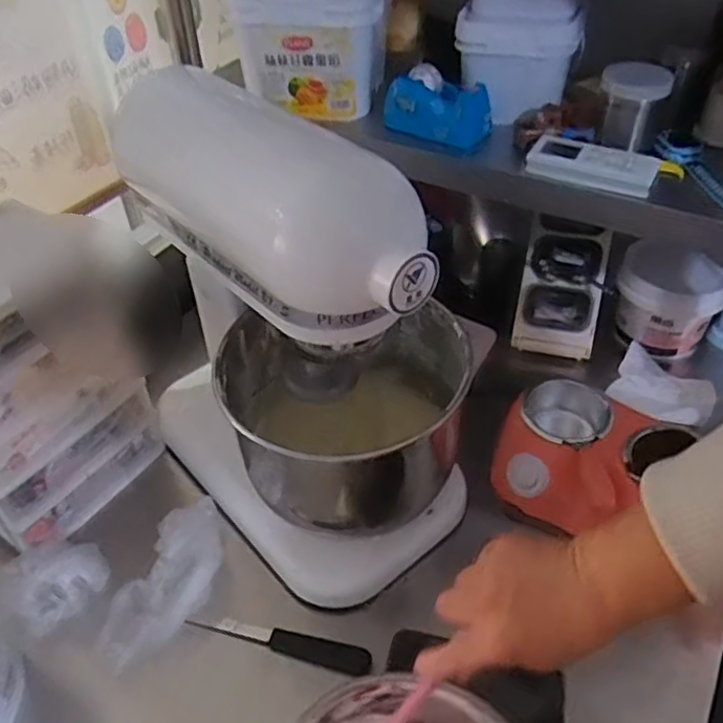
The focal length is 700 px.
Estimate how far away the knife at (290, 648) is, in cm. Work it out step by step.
Edges: (189, 621), (370, 672)
Actual span across the line of sight ≈ 18.0 cm
Apparent span = √((370 − 189)² + (672 − 621)²) = 188 px
Depth = focal length × actual span / apparent span = 700 × 18.0 / 188 = 67.0 cm
